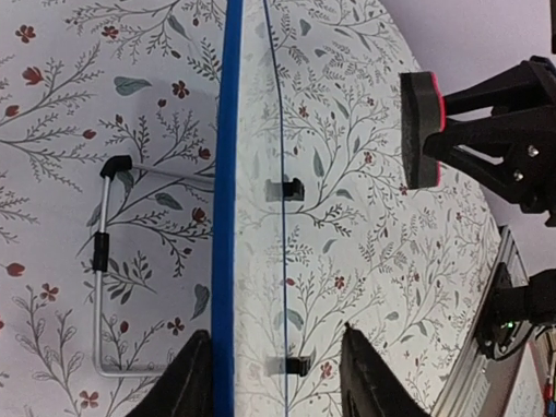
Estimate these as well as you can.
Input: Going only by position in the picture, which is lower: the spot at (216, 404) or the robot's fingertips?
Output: the spot at (216, 404)
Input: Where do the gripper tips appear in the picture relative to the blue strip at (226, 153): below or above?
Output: below
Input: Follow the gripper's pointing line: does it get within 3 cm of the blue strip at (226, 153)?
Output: no
